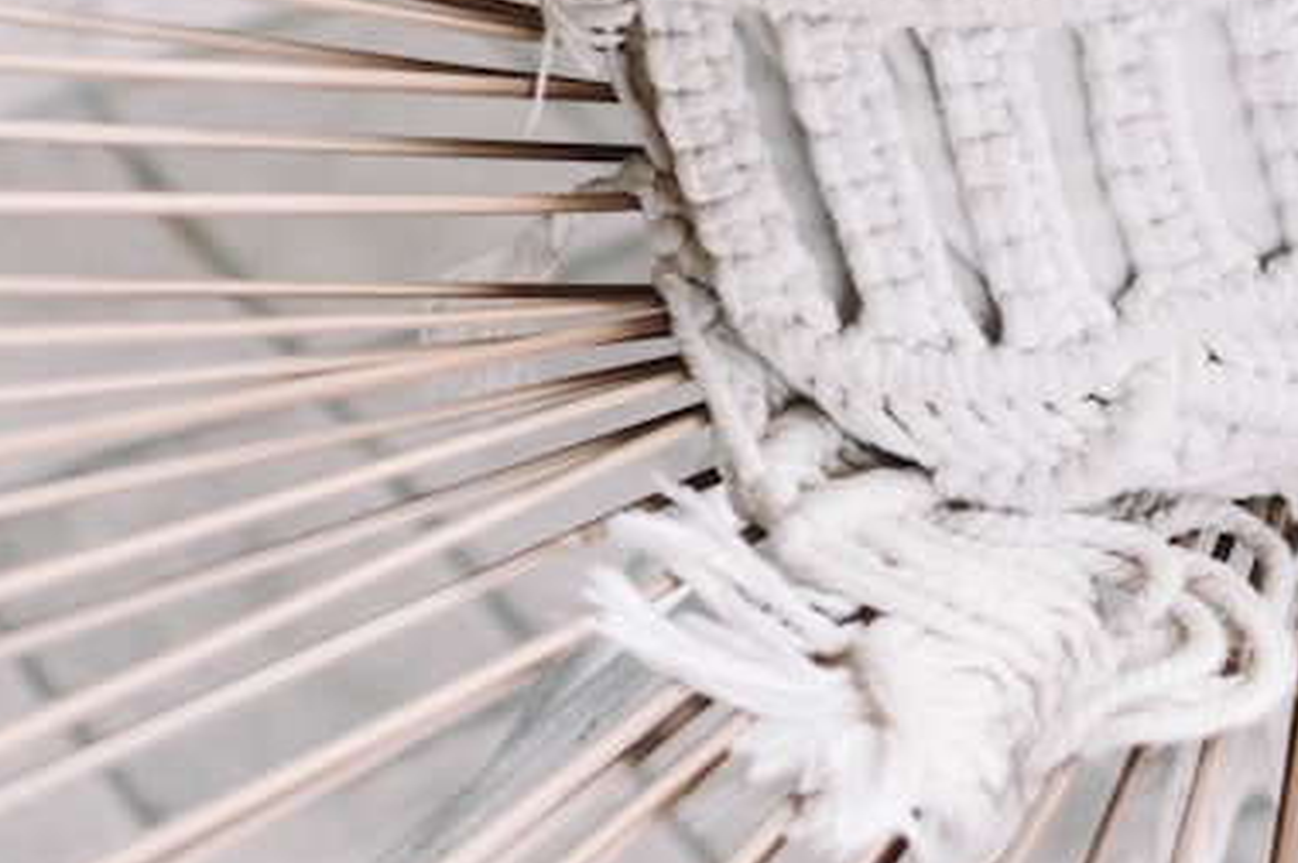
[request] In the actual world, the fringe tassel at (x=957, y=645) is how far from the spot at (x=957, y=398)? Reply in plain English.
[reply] They're about 0.06 meters apart.
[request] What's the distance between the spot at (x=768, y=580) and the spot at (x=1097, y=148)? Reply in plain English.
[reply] Estimated: 0.13 meters.
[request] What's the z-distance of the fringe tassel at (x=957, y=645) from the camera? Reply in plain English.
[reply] Maybe 1.41 meters.
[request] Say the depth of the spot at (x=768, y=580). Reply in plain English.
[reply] The depth is 1.42 meters.
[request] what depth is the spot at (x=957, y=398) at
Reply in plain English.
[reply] It's 1.42 meters away.
